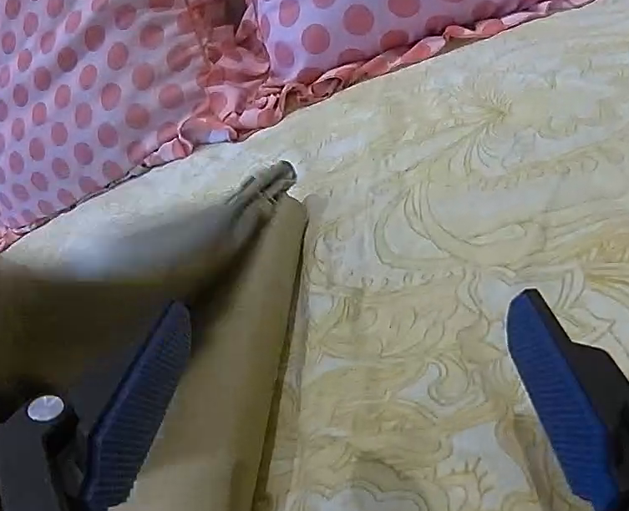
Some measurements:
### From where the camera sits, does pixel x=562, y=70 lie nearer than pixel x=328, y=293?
No

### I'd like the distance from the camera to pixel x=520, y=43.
33.6cm

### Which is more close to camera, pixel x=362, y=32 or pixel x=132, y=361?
Pixel x=132, y=361

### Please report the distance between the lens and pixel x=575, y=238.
17.0cm

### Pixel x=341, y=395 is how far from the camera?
17.0cm

